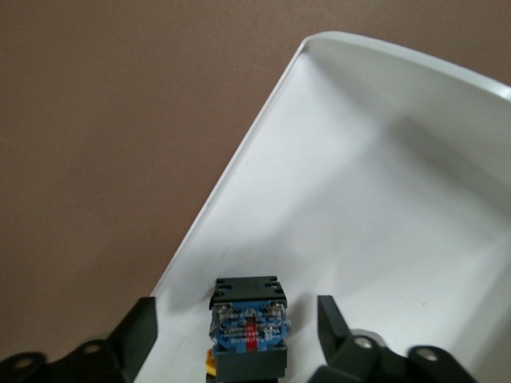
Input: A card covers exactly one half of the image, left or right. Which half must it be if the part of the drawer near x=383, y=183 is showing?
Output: left
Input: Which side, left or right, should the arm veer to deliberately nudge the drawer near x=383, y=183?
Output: right
